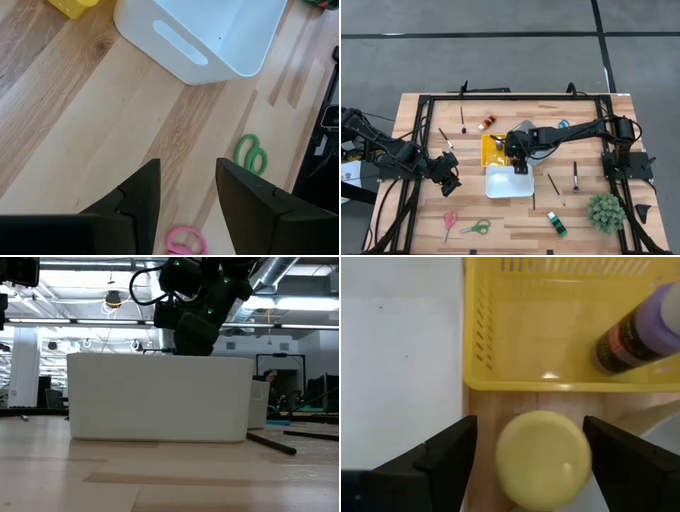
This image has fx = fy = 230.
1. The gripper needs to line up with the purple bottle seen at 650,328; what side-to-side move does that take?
Right 5.8cm
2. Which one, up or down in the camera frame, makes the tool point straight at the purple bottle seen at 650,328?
Up
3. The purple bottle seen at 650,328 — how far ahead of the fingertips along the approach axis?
Approx. 1.8cm
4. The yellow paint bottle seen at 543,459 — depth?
Approx. 7.0cm
